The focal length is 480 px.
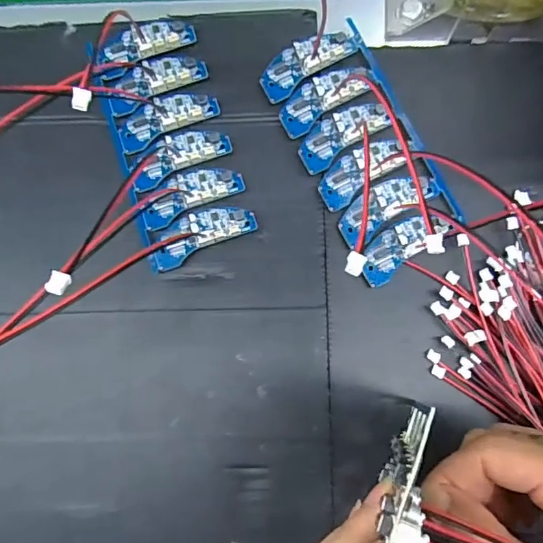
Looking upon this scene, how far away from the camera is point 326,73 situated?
305 mm

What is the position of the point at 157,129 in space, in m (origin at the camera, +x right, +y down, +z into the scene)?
(-0.072, -0.090, 0.307)

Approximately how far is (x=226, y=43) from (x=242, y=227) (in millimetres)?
124

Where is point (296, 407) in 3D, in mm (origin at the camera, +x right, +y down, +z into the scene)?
(15, 81, 282)

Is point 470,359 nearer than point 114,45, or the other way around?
point 470,359

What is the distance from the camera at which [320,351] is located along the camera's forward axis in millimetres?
286

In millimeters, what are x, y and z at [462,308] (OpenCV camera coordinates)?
(113, 22, 282)

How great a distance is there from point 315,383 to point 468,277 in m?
0.111

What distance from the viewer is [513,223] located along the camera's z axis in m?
0.284

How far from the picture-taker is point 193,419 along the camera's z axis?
280 mm

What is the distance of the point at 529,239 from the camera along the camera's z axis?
287 millimetres

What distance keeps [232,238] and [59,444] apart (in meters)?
0.163

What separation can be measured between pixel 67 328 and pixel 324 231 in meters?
0.170

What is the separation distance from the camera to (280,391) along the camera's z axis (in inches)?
11.15

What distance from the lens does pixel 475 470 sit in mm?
189

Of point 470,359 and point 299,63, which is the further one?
point 299,63

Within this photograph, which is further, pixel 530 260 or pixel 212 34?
pixel 212 34

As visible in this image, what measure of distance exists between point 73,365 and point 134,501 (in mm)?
90

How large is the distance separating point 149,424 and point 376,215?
18.6cm

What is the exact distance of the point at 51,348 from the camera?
293 mm

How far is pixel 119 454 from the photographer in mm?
281
